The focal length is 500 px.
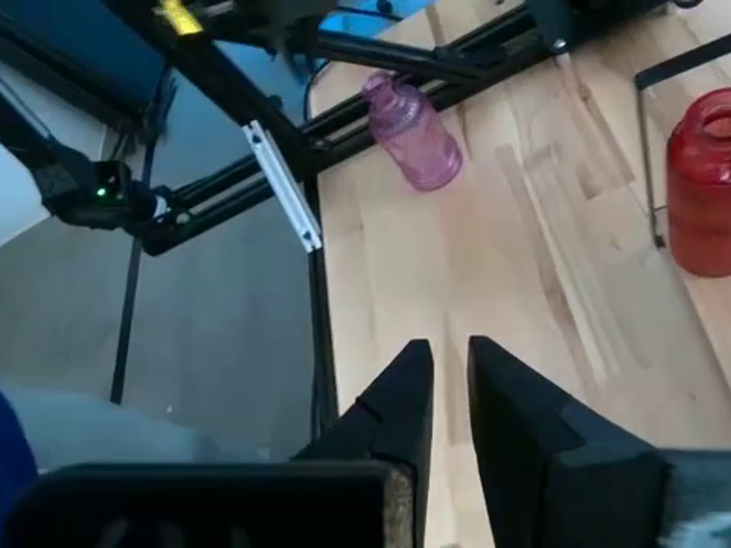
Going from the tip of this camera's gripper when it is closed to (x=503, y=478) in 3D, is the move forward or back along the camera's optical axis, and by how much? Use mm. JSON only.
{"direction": "back", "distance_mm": 32}

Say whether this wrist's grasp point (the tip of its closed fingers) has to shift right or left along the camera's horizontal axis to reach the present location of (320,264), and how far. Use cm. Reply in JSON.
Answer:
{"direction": "left", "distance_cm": 6.7}

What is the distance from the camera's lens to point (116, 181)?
646mm

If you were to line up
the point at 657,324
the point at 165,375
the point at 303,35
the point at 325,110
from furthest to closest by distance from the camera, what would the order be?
the point at 165,375 → the point at 325,110 → the point at 303,35 → the point at 657,324

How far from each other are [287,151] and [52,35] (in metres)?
2.61

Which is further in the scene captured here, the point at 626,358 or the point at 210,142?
the point at 210,142

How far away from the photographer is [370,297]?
50.0 centimetres

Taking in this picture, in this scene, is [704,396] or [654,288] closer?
[704,396]

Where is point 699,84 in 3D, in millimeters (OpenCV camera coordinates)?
(292, -166, 408)

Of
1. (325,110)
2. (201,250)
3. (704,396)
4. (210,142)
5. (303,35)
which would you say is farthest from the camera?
(210,142)

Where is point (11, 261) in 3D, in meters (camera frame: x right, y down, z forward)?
(-2.129, -0.078, 3.113)

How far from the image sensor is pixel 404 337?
1.517 feet

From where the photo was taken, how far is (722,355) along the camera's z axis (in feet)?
0.94

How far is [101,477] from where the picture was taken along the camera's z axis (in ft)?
0.12

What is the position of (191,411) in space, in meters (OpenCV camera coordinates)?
(-0.613, 0.488, 1.790)

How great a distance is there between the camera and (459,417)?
1.328ft

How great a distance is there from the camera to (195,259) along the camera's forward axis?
84.24 inches

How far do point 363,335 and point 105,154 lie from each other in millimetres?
3001

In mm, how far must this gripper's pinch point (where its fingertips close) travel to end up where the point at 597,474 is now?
60

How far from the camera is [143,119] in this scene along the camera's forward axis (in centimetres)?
287.3

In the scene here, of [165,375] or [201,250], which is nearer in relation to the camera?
[165,375]

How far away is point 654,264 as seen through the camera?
1.215 feet

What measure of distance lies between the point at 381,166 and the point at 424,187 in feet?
0.26

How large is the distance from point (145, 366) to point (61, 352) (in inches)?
26.04

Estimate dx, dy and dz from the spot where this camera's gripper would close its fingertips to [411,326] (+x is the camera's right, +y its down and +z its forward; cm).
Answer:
(2.6, 3.1, 35.5)

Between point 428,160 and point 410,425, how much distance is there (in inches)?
17.22

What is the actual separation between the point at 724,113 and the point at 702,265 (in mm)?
111
